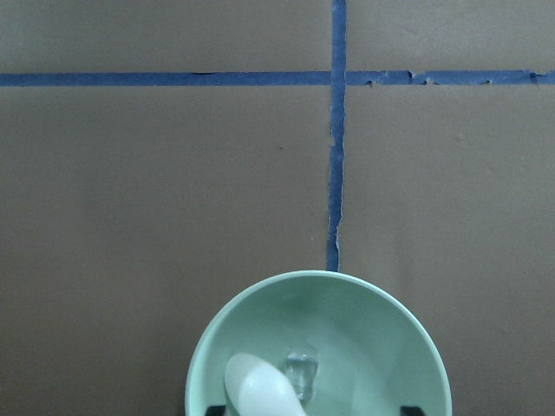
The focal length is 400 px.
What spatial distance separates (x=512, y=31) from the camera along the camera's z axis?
0.269m

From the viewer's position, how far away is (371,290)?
0.206m

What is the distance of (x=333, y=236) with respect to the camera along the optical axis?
0.268m

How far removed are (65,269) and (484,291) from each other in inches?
11.16

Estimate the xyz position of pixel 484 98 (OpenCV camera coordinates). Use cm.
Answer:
(13.7, -7.2, 26.7)

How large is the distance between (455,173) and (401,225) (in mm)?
49

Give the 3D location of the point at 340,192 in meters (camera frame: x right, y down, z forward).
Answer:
(0.042, -0.009, 0.270)

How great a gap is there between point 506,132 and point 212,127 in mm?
198

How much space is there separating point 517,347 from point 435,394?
8.5 centimetres

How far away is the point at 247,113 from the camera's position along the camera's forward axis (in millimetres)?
281

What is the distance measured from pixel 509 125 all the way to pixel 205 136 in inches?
8.05

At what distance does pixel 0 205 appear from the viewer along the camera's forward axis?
0.958 ft

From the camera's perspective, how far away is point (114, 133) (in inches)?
11.36

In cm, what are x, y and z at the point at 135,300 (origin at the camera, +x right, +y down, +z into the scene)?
(-9.9, 6.5, 27.7)

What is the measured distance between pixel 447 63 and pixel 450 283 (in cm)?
14.7

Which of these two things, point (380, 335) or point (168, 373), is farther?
point (168, 373)

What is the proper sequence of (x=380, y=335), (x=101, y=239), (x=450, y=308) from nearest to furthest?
1. (x=380, y=335)
2. (x=450, y=308)
3. (x=101, y=239)

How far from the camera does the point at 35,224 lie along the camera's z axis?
0.288 metres

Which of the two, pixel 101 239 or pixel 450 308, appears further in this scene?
pixel 101 239

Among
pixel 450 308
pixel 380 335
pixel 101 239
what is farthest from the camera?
pixel 101 239

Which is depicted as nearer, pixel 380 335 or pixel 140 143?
pixel 380 335

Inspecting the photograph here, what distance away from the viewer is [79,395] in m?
0.274

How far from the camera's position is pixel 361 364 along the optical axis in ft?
0.826
